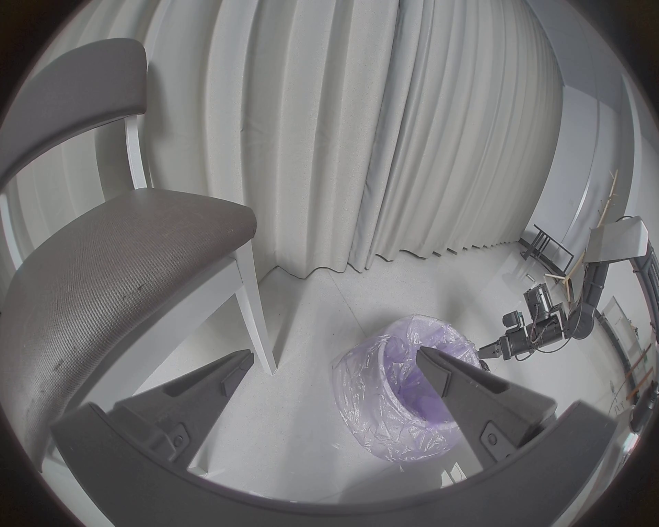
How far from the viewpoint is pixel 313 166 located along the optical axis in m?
0.47

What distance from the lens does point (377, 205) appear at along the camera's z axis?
603mm

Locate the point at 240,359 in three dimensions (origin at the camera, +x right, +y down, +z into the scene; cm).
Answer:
(-4.8, 5.0, 8.0)

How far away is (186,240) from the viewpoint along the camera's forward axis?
0.12 metres

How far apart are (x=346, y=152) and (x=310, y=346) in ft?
2.04

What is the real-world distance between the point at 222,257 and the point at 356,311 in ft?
1.88

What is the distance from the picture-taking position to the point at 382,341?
299mm

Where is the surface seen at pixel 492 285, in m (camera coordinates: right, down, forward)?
(1.096, 0.138, 0.932)

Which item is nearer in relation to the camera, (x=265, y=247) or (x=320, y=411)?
(x=320, y=411)

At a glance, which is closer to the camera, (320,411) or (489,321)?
(320,411)

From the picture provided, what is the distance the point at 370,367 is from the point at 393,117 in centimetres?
65.6

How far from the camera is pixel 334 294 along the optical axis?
2.307 ft

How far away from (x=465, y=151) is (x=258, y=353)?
1.12 metres

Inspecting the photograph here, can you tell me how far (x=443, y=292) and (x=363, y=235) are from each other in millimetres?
523

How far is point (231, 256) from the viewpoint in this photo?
0.18 m

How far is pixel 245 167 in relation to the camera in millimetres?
406

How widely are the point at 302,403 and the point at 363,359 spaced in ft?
0.83

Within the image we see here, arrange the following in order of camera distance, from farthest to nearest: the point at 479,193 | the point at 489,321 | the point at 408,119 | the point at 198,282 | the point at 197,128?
the point at 479,193, the point at 489,321, the point at 408,119, the point at 197,128, the point at 198,282

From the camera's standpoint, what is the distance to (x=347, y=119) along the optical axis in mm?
450

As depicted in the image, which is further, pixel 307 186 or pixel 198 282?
pixel 307 186

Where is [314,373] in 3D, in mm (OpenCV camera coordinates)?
(-44, 304, 448)

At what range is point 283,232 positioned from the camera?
2.109 ft

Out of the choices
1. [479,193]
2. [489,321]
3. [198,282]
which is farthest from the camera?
[479,193]
